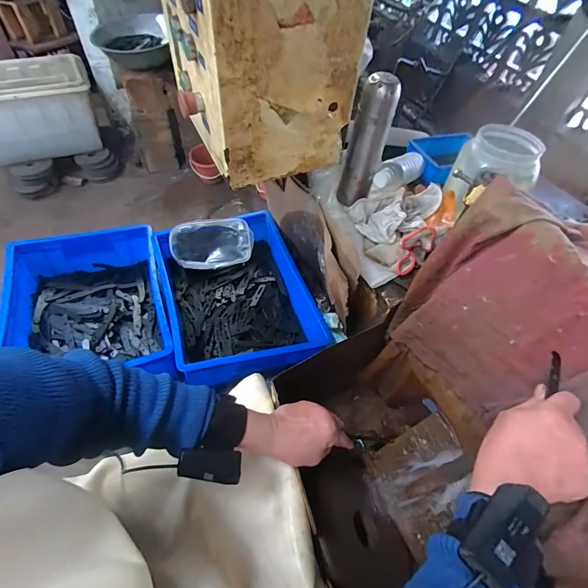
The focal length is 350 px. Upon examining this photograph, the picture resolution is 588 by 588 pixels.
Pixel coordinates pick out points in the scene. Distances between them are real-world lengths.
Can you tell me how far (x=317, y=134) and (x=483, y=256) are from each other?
29.1cm

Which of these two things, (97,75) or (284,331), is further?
(97,75)

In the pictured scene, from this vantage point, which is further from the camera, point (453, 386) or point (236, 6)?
point (453, 386)

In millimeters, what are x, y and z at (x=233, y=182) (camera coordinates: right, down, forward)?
(-91, -169, 527)

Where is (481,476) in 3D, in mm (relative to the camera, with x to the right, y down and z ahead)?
(174, 169, 322)

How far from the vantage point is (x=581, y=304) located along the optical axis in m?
0.386

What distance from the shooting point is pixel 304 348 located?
673 millimetres

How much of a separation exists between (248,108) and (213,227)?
0.434m

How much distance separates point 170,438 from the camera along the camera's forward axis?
15.61 inches

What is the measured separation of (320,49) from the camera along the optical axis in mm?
430

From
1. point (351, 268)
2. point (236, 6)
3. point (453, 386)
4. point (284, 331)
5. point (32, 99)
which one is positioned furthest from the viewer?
point (32, 99)

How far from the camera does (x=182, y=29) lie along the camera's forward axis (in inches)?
18.80

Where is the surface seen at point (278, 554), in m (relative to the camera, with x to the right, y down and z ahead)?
(-0.020, 0.333, 0.443)

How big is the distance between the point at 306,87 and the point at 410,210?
279mm

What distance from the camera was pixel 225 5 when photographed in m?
0.356

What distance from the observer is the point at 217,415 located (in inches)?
16.60

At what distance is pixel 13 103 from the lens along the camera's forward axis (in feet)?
5.669

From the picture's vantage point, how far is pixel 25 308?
2.455ft

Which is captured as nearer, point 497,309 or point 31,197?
point 497,309

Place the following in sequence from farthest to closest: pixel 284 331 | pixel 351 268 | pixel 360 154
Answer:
pixel 284 331, pixel 360 154, pixel 351 268

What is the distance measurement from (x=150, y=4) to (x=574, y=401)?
2.399 m

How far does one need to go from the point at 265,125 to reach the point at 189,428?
1.318ft

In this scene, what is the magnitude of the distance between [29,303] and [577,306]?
975mm
